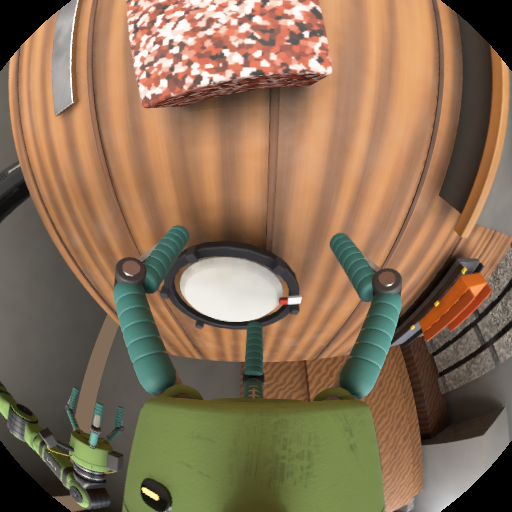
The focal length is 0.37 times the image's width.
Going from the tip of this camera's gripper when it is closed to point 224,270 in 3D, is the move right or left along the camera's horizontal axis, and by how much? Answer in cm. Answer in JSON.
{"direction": "left", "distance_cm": 3.1}

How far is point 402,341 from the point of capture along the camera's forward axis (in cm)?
41.7

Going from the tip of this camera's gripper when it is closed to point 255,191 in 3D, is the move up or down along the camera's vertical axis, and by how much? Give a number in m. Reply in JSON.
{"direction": "up", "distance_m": 0.075}

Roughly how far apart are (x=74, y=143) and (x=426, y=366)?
6.135 ft

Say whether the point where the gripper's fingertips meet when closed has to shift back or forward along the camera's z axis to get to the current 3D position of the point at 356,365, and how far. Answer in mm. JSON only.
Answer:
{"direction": "back", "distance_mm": 80}

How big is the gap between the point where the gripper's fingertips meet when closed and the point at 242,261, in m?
0.05

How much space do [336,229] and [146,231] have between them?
23.0 centimetres

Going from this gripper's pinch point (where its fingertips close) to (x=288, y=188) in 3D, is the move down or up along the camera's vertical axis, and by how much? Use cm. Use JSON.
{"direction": "up", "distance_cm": 7.8}

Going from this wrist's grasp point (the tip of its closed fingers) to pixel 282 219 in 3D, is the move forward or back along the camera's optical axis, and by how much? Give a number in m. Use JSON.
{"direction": "forward", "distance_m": 0.070}

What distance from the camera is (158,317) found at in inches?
14.03

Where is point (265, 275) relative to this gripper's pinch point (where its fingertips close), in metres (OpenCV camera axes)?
(0.008, 0.007, 0.055)

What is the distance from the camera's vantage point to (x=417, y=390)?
74.4 cm

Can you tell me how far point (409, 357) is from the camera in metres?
0.94

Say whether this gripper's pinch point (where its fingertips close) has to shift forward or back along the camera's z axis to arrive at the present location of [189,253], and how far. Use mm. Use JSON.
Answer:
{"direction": "forward", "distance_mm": 24}

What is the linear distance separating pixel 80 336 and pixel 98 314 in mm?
371

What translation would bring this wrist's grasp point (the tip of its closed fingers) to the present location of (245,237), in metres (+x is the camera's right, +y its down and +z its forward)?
(-0.013, -0.033, 0.087)

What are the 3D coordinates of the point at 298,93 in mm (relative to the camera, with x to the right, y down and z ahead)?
(35, -134, 113)

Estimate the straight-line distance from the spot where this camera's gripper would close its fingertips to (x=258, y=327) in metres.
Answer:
0.05

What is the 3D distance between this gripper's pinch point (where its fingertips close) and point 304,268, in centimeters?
13.6

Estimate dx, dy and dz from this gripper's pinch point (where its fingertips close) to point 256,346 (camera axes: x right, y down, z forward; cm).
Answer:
(-0.1, 5.8, 0.7)
